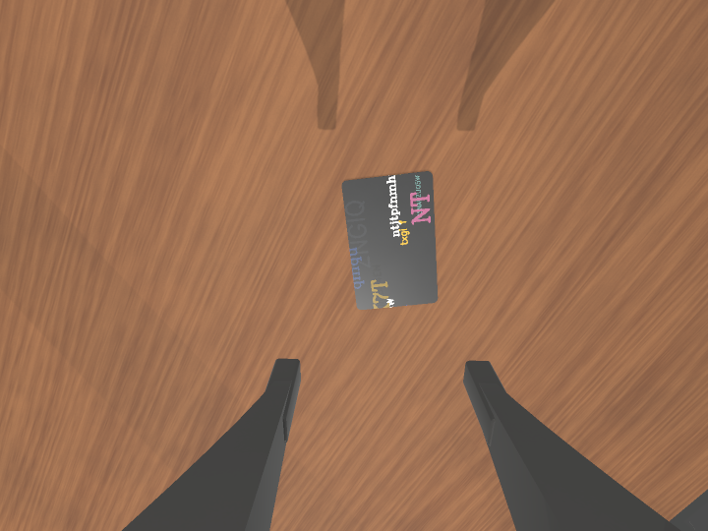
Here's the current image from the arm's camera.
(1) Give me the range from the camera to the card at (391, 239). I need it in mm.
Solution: Close to 237 mm.
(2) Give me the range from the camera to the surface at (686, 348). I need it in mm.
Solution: Close to 263 mm.
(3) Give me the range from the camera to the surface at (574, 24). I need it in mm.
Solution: Close to 196 mm.
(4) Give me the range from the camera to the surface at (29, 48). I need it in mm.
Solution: Close to 203 mm.
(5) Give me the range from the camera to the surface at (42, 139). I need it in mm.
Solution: Close to 219 mm.
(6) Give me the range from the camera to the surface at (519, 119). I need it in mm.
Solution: Close to 212 mm.
